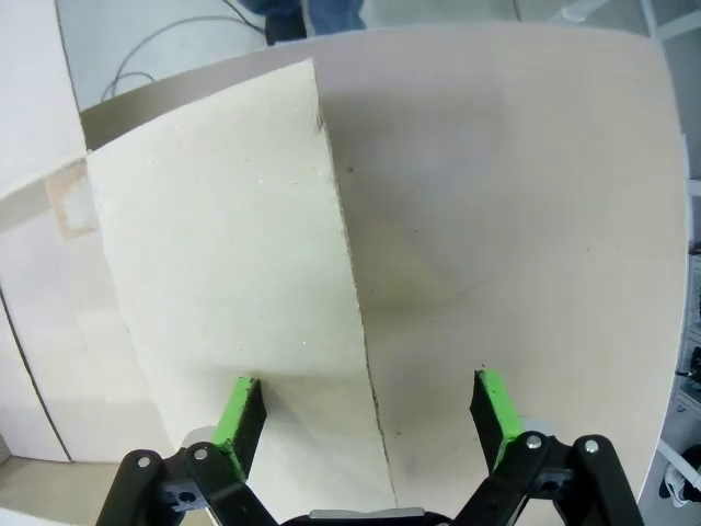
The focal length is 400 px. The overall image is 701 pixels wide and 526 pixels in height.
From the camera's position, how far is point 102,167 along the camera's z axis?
0.493ft

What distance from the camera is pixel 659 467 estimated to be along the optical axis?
1.312 metres

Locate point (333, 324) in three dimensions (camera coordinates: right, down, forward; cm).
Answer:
(-0.7, 2.0, 14.4)

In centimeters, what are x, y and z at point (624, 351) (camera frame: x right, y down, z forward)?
(24.6, 7.2, 29.3)

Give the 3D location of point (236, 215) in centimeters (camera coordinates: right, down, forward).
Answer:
(-4.3, -2.1, 14.2)

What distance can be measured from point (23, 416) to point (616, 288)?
590 millimetres

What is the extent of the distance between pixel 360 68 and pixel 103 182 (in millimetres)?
178

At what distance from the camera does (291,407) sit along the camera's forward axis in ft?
0.507

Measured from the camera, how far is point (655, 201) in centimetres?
26.3

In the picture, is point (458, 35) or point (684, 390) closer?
point (458, 35)

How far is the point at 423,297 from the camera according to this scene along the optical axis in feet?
0.912

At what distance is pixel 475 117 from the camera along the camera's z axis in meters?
0.251

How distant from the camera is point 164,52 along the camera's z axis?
97.5 cm

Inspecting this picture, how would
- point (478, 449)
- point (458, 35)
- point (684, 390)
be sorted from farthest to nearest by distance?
point (684, 390) > point (478, 449) > point (458, 35)

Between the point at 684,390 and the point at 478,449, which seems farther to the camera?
the point at 684,390

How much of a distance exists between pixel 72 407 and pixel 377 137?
0.358 metres

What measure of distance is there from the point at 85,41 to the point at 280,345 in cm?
140.8

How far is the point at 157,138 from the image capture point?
0.466 feet

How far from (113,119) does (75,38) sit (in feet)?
4.016

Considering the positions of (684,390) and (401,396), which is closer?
(401,396)

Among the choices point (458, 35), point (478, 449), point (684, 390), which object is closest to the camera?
point (458, 35)

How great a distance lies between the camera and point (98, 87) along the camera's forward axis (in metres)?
0.988

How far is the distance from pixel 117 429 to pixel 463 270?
1.078ft
